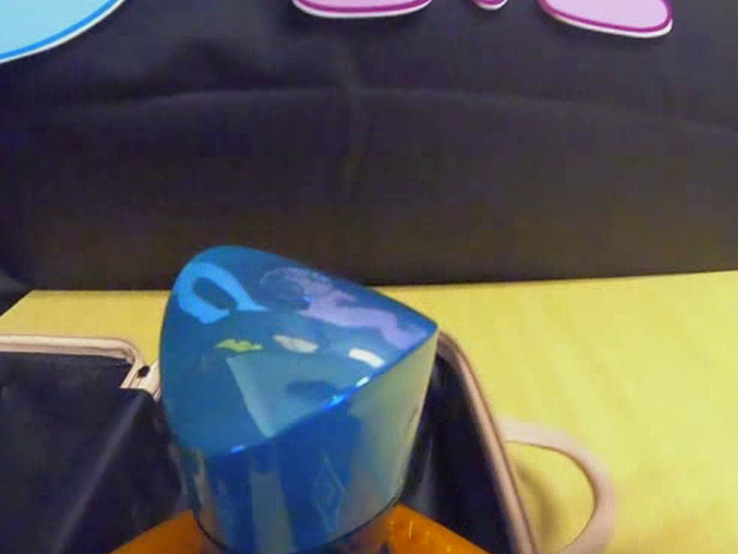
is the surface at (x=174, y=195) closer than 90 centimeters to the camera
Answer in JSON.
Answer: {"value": true}
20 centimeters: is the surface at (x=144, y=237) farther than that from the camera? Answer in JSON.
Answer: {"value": true}
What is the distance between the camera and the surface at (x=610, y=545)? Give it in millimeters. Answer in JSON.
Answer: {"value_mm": 241}
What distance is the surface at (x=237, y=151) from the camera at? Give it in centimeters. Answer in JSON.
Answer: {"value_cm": 40.6}
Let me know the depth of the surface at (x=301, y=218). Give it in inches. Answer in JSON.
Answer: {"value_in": 18.1}
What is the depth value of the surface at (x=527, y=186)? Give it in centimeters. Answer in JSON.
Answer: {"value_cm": 44.4}
